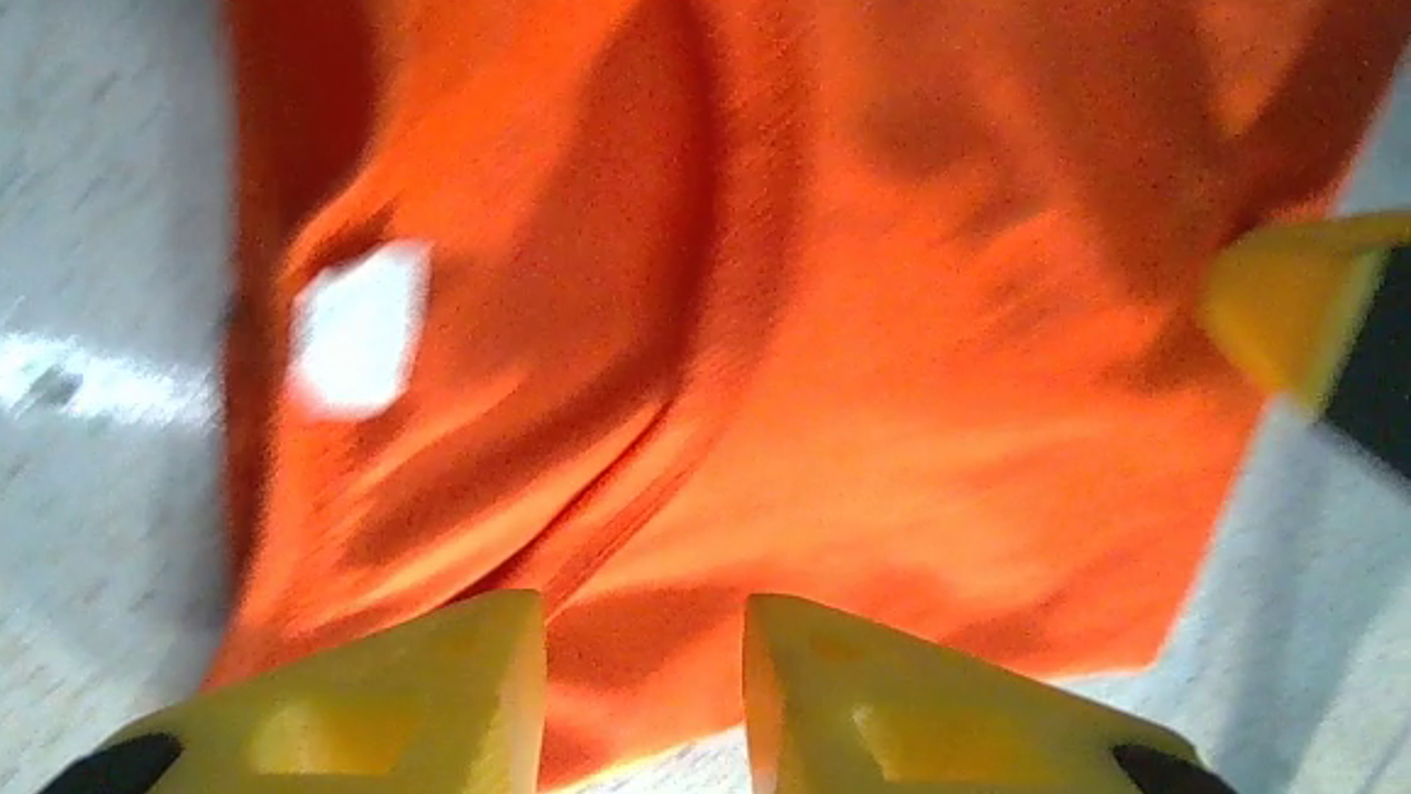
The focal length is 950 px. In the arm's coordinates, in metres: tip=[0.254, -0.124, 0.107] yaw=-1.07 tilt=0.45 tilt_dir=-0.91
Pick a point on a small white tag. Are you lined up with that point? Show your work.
Small white tag: at (357, 326)
Where the gripper would land: (459, 360)
Gap right in the image ≈ -0.015 m
Gap up in the image ≈ 0.010 m
Image right, in the arm's axes = (cos(yaw), sin(yaw)) = (cos(-1.07), sin(-1.07)) = (0.480, -0.877)
Image up, in the arm's axes = (-sin(yaw), cos(yaw)) = (0.877, 0.480)
Move = gap right * image right + gap up * image up = -0.015 * (0.480, -0.877) + 0.010 * (0.877, 0.480) = (0.002, 0.018) m
New position = tip + move = (0.254, -0.124) + (0.002, 0.018) = (0.256, -0.106) m
Distance to move = sqrt(0.002^2 + 0.018^2) = 0.018 m
Lined up (within 0.02 m)? 0.018 < 0.02, so yes
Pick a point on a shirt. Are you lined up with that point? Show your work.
Shirt: at (826, 199)
Where the gripper would land: (459, 360)
Gap right in the image ≈ 0.063 m
Gap up in the image ≈ 0.019 m
Image right, in the arm's axes = (cos(yaw), sin(yaw)) = (cos(-1.07), sin(-1.07)) = (0.480, -0.877)
Image up, in the arm's axes = (-sin(yaw), cos(yaw)) = (0.877, 0.480)
Move = gap right * image right + gap up * image up = 0.063 * (0.480, -0.877) + 0.019 * (0.877, 0.480) = (0.047, -0.046) m
New position = tip + move = (0.254, -0.124) + (0.047, -0.046) = (0.301, -0.170) m
Distance to move = sqrt(0.047^2 + (-0.046)^2) = 0.066 m
Lined up (within 0.02 m)? 0.066 >= 0.02, so no
